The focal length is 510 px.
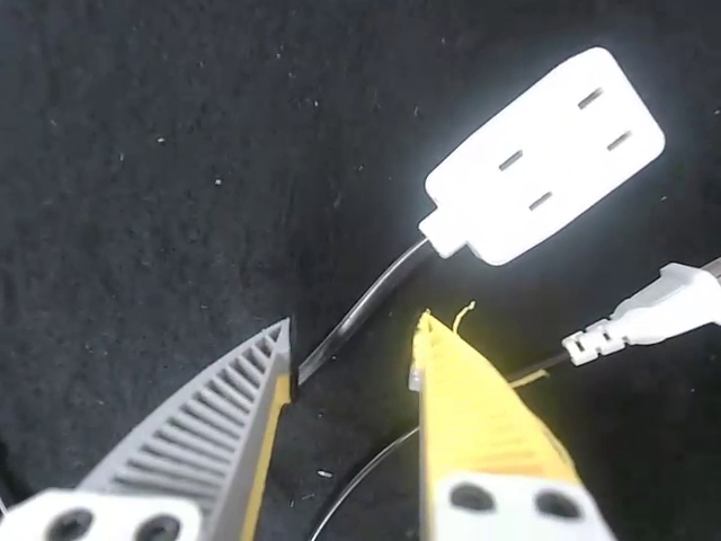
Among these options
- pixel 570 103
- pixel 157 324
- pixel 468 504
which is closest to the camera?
pixel 468 504

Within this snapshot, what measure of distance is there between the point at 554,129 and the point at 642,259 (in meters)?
0.051

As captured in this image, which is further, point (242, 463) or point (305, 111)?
point (305, 111)

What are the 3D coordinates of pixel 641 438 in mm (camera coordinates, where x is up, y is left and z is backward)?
(-49, -83, -146)

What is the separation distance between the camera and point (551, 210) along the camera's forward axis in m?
0.123

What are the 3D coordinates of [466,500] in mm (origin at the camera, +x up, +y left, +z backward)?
(-36, -18, -78)

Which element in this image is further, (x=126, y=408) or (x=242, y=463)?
(x=126, y=408)

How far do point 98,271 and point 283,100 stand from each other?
67 mm

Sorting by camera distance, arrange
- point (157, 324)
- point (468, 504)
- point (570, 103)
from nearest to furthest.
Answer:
point (468, 504) < point (570, 103) < point (157, 324)

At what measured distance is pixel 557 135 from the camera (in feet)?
0.390

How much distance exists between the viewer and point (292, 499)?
0.145 m

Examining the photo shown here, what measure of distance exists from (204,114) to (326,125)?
0.105 ft

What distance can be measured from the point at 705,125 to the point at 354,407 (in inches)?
4.86

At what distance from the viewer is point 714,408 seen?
14.6 centimetres

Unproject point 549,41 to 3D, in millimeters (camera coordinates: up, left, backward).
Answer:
(59, -53, -137)

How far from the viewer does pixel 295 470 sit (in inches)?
5.67

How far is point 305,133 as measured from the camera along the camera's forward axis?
0.136 m

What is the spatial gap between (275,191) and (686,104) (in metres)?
0.114

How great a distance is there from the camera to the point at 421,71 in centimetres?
13.6

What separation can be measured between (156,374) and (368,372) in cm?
5.8

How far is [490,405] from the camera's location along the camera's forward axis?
94 millimetres

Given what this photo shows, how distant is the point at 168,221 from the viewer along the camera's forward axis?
13.7cm
